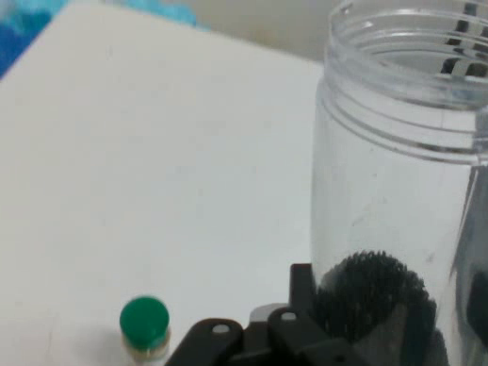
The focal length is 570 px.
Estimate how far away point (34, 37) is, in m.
0.859
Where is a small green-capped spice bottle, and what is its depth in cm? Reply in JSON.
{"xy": [145, 316], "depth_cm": 44.1}
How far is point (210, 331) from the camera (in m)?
0.139
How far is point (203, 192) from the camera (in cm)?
65.5
